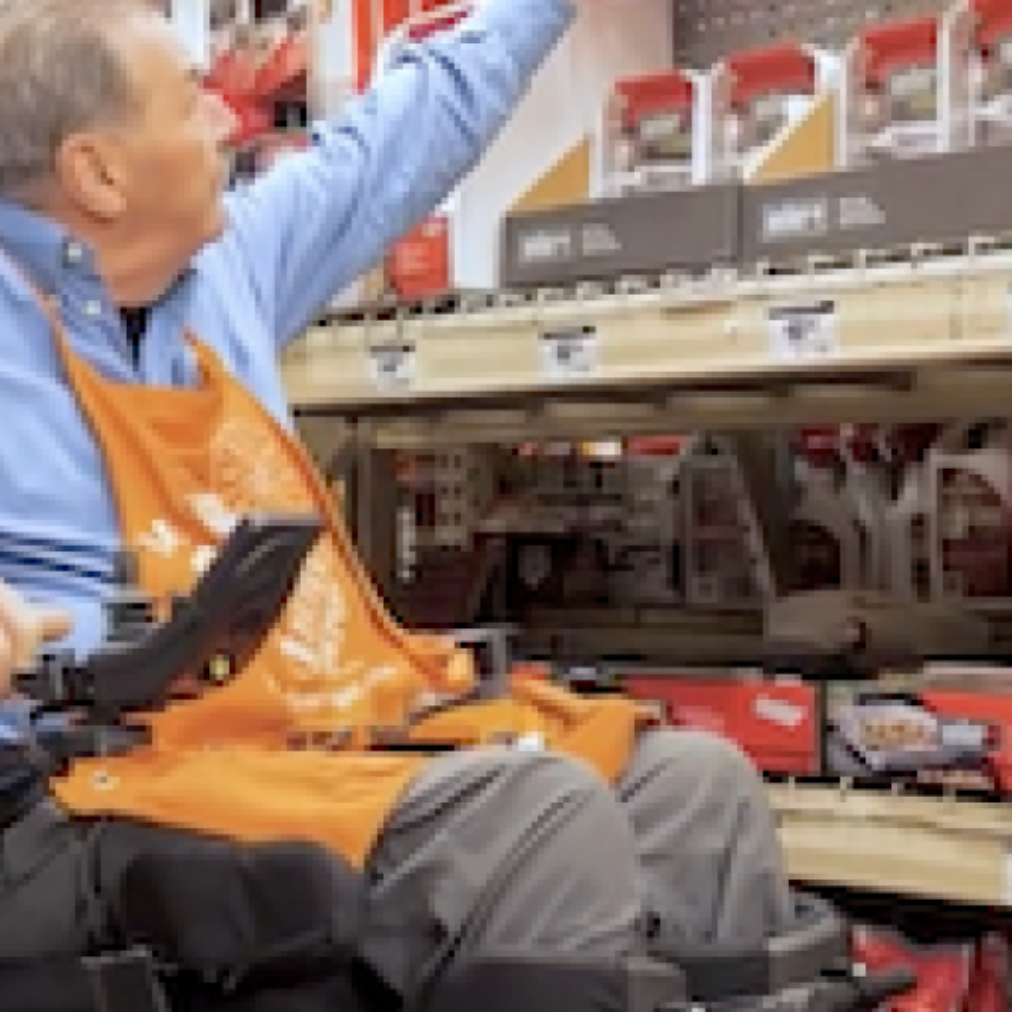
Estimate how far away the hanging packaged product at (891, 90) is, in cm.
202.0
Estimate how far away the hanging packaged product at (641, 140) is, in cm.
223.8
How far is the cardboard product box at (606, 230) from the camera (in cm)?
199.9
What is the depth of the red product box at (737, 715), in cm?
201.0
